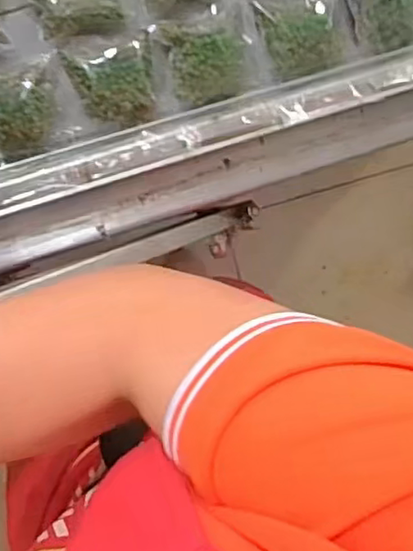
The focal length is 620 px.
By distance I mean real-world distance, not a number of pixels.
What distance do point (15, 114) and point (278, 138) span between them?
255 millimetres

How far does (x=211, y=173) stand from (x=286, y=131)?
87mm

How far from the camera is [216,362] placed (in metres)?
0.261

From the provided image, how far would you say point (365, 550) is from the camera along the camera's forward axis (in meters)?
0.198

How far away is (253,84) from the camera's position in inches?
22.62

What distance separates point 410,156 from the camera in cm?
149.9

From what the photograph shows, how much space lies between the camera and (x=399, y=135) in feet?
2.128

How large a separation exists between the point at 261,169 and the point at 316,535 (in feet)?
1.466

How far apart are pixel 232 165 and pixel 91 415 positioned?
376 mm

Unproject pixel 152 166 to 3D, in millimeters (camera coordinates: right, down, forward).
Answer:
(-50, -101, 560)

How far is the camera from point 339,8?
0.584 m

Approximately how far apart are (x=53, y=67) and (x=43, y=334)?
0.332m

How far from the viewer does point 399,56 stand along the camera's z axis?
602 mm

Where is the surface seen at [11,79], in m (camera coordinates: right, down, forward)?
(-0.166, -0.168, 0.508)

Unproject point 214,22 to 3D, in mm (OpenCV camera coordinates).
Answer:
(7, -230, 547)

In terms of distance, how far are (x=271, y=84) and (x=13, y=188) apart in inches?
10.10

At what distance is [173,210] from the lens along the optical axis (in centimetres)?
60.7

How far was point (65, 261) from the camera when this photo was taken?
23.59 inches
